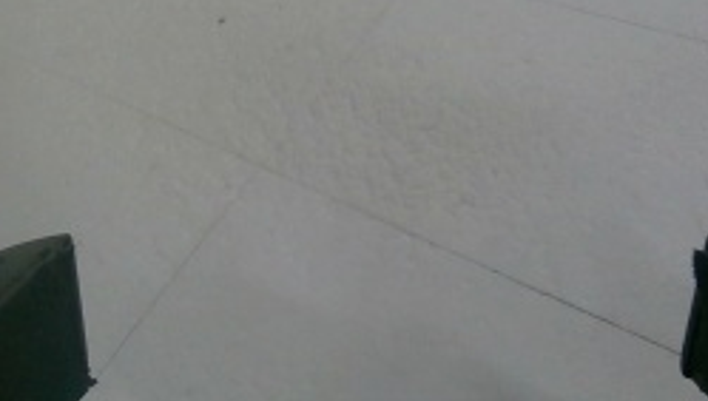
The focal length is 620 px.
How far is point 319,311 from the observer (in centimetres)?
15.4

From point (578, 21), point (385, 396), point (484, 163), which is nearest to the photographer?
point (385, 396)

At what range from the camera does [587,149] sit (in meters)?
0.170

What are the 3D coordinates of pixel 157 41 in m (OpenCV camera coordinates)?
(-0.069, -0.056, 0.216)

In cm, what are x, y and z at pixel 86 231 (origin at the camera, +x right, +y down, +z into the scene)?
(-7.8, 0.9, 17.6)

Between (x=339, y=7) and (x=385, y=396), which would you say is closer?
(x=385, y=396)

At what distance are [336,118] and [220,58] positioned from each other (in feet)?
0.164

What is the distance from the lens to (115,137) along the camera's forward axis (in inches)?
7.64

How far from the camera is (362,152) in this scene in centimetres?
17.9

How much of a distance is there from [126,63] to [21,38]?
0.050 meters

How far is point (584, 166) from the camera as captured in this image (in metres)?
0.168

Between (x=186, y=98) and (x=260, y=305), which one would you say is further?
(x=186, y=98)

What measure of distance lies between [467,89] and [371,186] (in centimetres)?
4.4

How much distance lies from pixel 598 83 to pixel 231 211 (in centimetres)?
11.1

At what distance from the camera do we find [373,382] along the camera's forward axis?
0.469ft

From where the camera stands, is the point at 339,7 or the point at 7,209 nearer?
the point at 7,209

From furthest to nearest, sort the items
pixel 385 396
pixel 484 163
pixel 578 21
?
pixel 578 21
pixel 484 163
pixel 385 396

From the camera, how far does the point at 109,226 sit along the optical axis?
17.6cm

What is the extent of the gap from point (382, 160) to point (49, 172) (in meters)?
0.104

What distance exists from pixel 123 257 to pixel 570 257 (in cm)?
11.8

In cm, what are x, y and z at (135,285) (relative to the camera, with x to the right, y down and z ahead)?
(-5.9, 2.3, 16.4)

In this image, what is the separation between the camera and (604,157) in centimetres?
16.9

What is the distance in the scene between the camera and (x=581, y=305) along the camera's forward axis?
0.483ft
